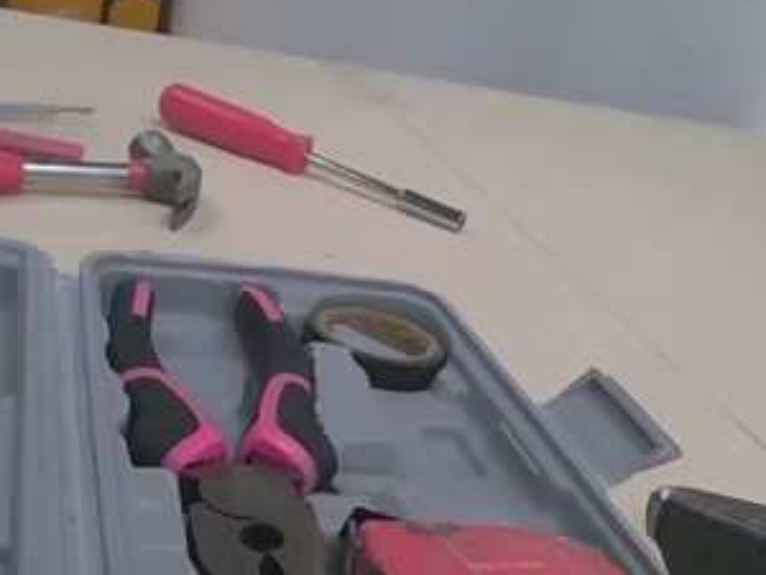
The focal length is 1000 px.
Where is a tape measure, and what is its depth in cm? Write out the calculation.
Pixel: (391, 348)
Edges: (320, 307), (433, 377)
Size in pixels = √((433 - 320)² + (377 - 307)²) = 133 px
Actual size ≈ 4.3 cm
Depth = focal length × actual size / size in pixels = 1000 × 4.3 / 133 = 32.3 cm
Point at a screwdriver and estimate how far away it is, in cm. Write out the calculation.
Pixel: (195, 113)
Edges: (163, 100), (463, 223)
Size in pixels = √((463 - 163)² + (223 - 100)²) = 324 px
Actual size ≈ 17.8 cm
Depth = focal length × actual size / size in pixels = 1000 × 17.8 / 324 = 54.9 cm
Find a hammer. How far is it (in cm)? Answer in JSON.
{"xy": [159, 172], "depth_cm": 43.6}
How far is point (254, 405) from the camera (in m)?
0.274
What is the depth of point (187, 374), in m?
0.289
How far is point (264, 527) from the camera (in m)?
0.212
